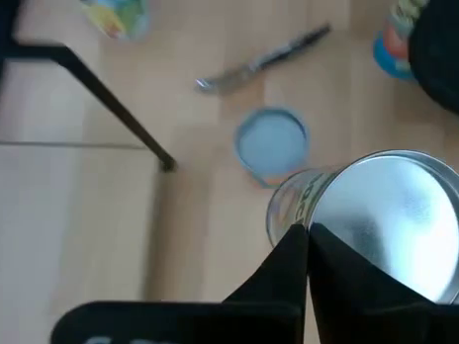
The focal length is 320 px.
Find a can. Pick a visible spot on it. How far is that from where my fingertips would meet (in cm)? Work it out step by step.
Where the fingertips would meet: at (304, 236), depth ≈ 11.0 cm
Can: at (119, 17), depth ≈ 33.1 cm
Ahead = object depth - fingertip depth = 33.1 - 11.0 = 22.1 cm
Right of the fingertips ≈ -17.3 cm
Down from the fingertips ≈ -19.0 cm
Straight-line distance = √(ahead² + right² + down²) = √(22.1² + (-17.3)² + (-19.0)²) = 33.9 cm
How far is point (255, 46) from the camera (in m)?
0.360
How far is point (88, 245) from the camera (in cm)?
26.0
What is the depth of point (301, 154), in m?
0.271
